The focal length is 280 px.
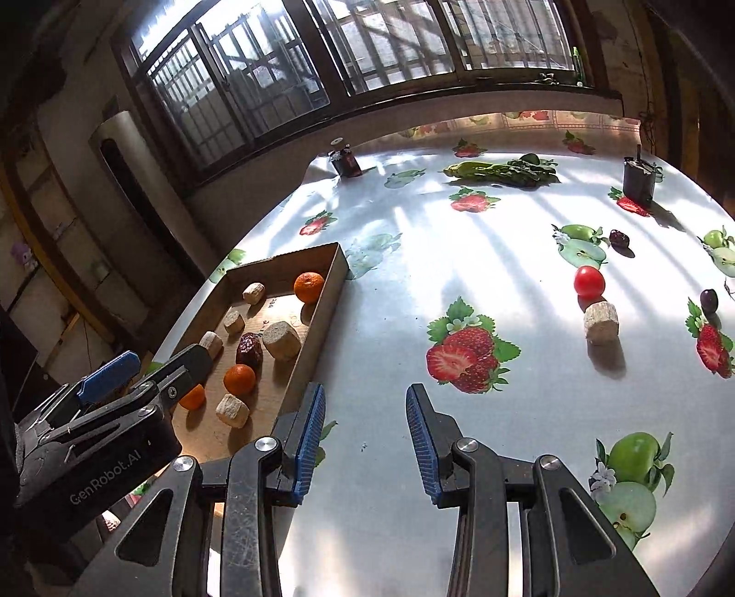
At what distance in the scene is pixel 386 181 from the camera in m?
0.52

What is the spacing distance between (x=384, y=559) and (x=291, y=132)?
174.4 cm

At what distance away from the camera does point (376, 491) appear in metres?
0.16

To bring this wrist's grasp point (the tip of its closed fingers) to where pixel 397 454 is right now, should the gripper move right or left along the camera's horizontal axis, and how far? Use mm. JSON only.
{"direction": "right", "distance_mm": 22}

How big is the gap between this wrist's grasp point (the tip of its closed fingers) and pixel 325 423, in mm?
100

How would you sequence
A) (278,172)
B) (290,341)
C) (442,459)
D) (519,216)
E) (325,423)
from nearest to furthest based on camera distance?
(442,459) < (325,423) < (290,341) < (519,216) < (278,172)

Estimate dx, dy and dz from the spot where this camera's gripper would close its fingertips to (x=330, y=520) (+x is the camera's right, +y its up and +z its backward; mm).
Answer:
(-23, -102, -26)

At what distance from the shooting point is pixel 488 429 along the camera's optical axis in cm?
16.4

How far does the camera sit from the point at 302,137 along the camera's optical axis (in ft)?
3.96

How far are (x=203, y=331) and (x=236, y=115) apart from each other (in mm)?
1623

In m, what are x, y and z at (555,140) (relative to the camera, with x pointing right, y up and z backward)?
(0.422, 0.389, -0.420)

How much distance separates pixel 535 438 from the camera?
0.15 meters

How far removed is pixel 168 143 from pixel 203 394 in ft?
7.05

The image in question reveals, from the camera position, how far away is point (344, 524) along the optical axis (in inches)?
5.95

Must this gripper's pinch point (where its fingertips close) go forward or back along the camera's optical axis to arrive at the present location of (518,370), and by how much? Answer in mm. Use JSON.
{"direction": "forward", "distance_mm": 54}

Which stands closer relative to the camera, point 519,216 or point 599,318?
point 599,318

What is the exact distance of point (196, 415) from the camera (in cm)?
26.0

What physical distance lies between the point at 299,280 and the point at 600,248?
1.124ft

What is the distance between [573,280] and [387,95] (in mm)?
1346

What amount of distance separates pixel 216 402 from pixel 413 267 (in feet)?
0.86

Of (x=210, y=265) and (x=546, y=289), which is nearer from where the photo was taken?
(x=546, y=289)

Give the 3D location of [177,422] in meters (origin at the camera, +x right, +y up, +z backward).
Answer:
(-0.219, -0.124, -0.263)

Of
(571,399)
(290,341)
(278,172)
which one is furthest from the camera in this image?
(278,172)

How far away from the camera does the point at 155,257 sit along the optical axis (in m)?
1.53

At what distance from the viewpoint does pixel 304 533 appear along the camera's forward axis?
15.2cm

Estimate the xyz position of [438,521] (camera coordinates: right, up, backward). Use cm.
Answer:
(4.6, -12.5, -13.4)
